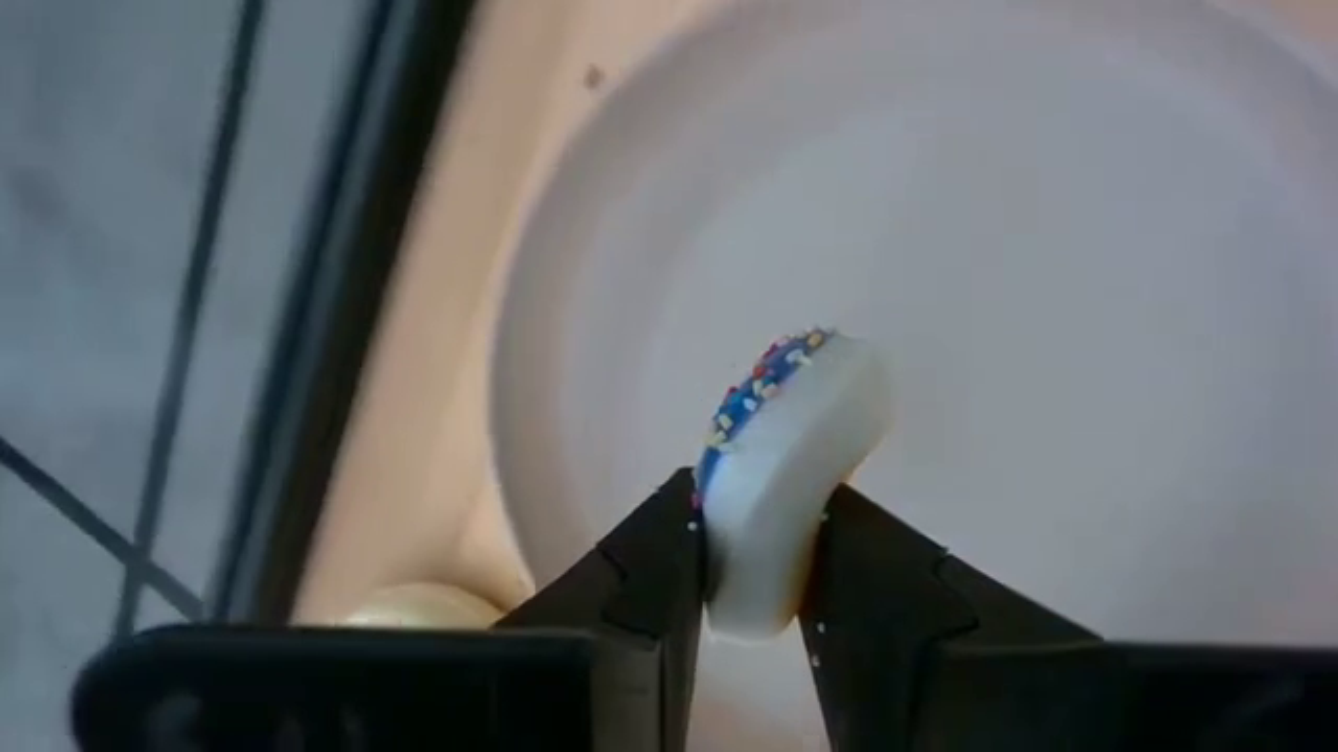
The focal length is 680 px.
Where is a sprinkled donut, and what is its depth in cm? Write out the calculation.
Pixel: (785, 471)
Opposite edges: (707, 609), (842, 335)
Apparent span = √((842 − 707)² + (609 − 335)²) = 305 px
Actual span ≈ 4.2 cm
Distance = focal length × actual span / apparent span = 680 × 4.2 / 305 = 9.4 cm
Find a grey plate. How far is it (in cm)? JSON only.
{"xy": [1088, 274], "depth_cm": 13.1}
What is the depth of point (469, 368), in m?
0.189
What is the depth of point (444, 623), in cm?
18.9
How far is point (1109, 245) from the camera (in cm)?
12.9
